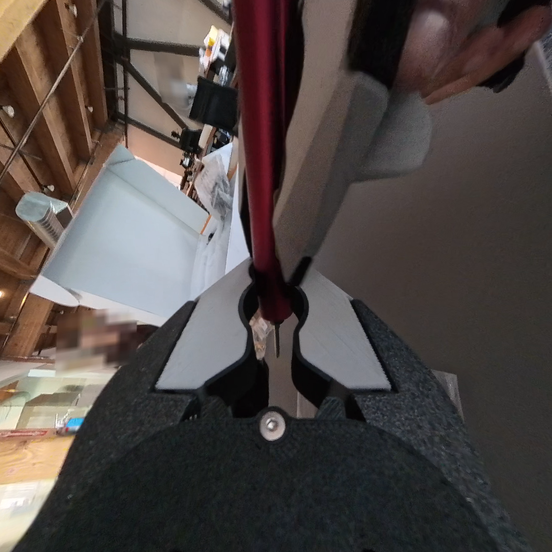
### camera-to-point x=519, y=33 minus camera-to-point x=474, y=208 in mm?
-80

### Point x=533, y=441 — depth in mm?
122

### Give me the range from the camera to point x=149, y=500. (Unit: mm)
41

